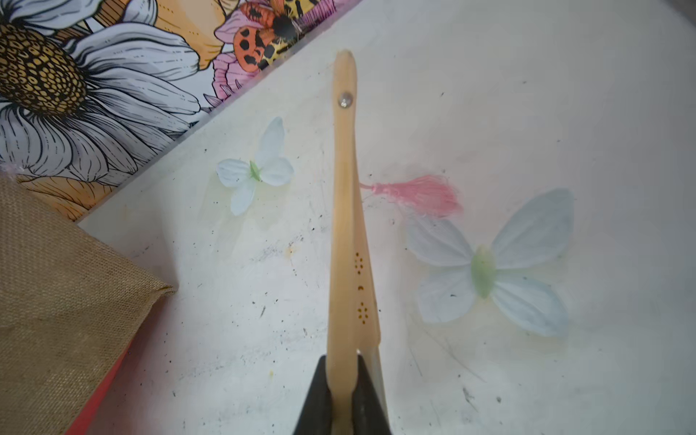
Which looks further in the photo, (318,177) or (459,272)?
(318,177)

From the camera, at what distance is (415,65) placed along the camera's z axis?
0.732ft

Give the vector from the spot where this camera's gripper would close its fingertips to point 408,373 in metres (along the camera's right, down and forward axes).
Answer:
(0.047, 0.046, 0.077)

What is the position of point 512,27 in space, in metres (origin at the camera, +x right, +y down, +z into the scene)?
(0.135, -0.147, 0.193)

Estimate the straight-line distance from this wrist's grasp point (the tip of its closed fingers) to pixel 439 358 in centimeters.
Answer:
10.3

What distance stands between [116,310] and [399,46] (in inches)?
14.70

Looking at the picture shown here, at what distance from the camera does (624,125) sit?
0.150 meters

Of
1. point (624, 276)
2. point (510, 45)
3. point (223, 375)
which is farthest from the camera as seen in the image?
point (223, 375)

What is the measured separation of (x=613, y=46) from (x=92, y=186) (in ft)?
2.225

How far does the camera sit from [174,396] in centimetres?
25.6

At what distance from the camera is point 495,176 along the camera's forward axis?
0.175 meters

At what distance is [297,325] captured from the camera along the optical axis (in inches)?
8.52

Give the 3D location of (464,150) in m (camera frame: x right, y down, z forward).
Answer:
(0.095, -0.054, 0.188)

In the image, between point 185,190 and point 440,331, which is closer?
point 440,331

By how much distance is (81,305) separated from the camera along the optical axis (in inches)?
9.05

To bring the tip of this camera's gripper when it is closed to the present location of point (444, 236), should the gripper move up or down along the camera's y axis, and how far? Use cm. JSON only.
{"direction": "up", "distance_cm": 4.3}

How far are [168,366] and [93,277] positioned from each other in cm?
11.4

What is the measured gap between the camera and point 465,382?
15.7cm

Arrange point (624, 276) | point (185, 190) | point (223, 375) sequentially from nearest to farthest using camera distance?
point (624, 276), point (223, 375), point (185, 190)

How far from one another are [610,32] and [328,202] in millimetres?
228

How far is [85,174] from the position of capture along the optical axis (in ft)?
1.327

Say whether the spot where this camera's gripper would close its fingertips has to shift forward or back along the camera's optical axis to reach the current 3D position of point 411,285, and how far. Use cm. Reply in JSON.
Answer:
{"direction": "forward", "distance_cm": 8.9}

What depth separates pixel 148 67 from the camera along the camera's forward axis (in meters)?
0.305

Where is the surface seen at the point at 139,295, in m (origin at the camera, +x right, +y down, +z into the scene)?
(-0.217, 0.069, 0.261)

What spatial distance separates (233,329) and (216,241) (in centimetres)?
9.5

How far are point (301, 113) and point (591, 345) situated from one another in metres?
0.291

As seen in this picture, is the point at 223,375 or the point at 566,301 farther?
the point at 223,375
